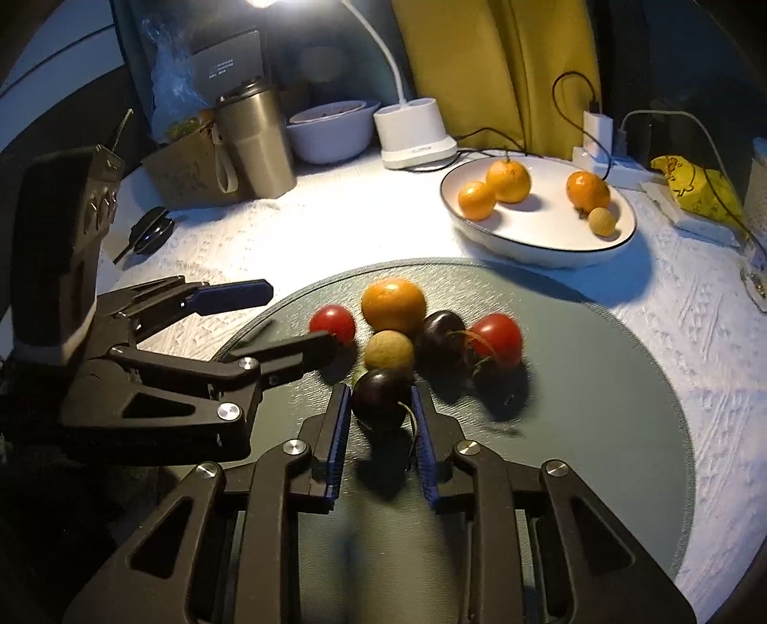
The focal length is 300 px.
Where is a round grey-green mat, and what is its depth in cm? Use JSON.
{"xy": [599, 408], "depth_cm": 11.2}
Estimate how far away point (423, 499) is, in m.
0.11
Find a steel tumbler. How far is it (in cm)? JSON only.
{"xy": [254, 142], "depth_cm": 29.1}
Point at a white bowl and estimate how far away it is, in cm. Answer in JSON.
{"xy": [331, 130], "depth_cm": 33.3}
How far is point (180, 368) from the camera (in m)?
0.09
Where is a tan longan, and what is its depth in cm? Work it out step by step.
Location: (389, 354)
Edges: (364, 348), (414, 354)
Span in pixels = √((414 - 364)² + (354 - 348)²) = 50 px
Actual span ≈ 2.4 cm
Depth = focal length · actual span / span in pixels = 300 · 2.4 / 50 = 14.4 cm
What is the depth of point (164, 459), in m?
0.07
